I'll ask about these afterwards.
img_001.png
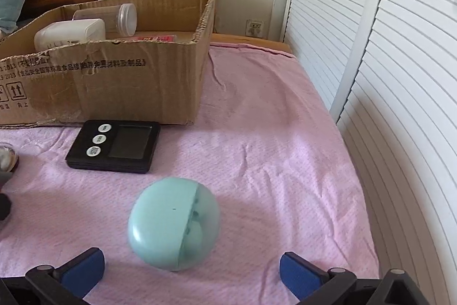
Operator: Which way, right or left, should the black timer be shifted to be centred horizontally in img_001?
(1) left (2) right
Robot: 2
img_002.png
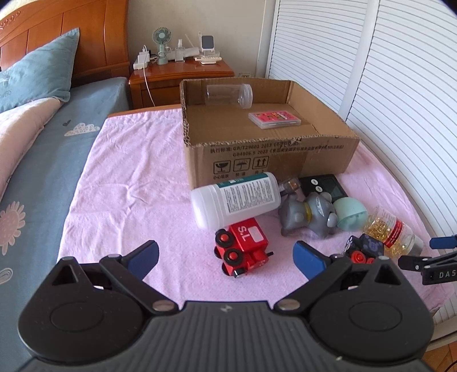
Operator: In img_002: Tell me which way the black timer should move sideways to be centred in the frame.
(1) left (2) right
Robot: 1
